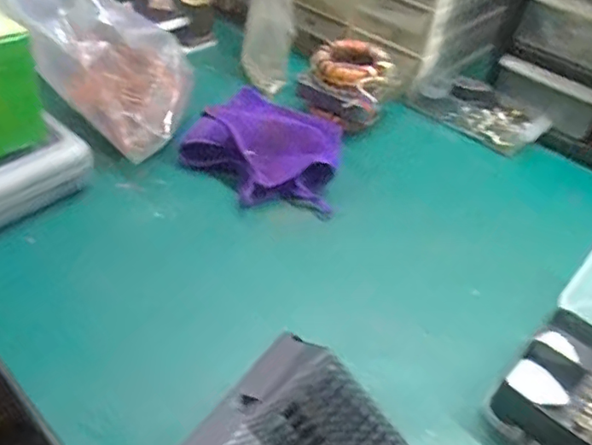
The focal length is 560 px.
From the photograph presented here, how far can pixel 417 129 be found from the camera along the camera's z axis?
0.63m

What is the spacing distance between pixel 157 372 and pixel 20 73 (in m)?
0.39

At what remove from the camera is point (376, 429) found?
0.29 m

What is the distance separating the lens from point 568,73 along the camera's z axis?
58.7cm

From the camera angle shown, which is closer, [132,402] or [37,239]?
[37,239]

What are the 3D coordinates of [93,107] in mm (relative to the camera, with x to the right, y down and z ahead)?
(-210, -120, 580)

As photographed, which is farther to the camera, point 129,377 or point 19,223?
point 129,377

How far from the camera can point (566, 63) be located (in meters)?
0.58

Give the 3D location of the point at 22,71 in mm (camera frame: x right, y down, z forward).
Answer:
(-218, -120, 444)

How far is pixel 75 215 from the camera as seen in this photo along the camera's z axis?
511 millimetres

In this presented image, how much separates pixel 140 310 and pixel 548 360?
434 millimetres

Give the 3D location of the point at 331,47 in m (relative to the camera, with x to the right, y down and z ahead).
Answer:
(0.038, -0.188, 0.606)

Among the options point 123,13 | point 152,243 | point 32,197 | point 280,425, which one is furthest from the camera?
point 123,13

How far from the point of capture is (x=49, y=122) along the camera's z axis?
489 mm

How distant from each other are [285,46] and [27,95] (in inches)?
13.48

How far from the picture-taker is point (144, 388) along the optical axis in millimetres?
681

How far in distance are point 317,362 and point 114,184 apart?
1.008 ft

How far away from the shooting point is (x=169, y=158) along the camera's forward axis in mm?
531

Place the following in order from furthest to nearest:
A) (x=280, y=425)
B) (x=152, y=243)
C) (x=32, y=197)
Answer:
(x=152, y=243), (x=32, y=197), (x=280, y=425)

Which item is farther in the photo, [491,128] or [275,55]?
[275,55]

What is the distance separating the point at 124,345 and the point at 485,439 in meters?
0.43

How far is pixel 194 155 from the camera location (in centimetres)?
52.8

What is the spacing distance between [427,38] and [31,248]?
47.0cm
